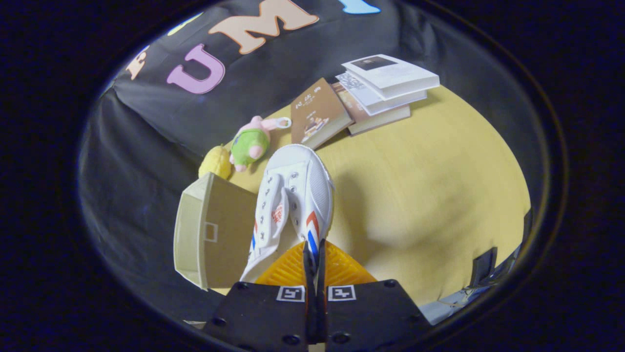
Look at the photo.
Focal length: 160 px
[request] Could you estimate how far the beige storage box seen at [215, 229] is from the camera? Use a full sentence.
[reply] Relative to the camera, the beige storage box seen at [215, 229] sits at a depth of 24.5 centimetres.
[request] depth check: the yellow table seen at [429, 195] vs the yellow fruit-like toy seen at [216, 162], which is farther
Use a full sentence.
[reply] Of the two, the yellow table seen at [429, 195] and the yellow fruit-like toy seen at [216, 162], the farther is the yellow fruit-like toy.
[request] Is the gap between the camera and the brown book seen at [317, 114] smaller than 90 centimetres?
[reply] yes
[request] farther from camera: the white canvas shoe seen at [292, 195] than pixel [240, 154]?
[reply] no
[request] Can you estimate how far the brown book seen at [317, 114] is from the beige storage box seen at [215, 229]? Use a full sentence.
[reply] A straight line from the beige storage box seen at [215, 229] to the brown book seen at [317, 114] would be 37.6 centimetres long.
